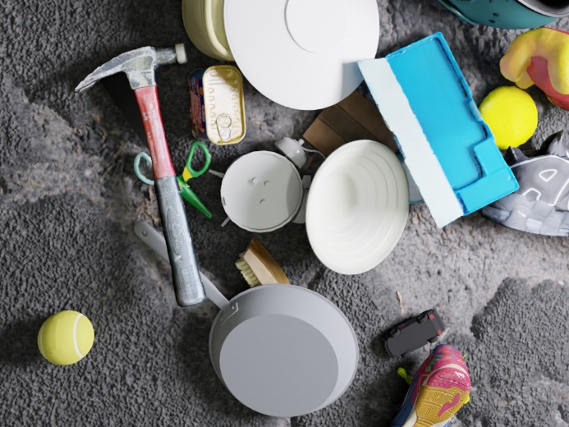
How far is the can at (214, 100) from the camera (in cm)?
96.3
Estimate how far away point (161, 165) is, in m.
0.924
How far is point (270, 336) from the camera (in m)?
0.956
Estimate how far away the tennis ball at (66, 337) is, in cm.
93.5
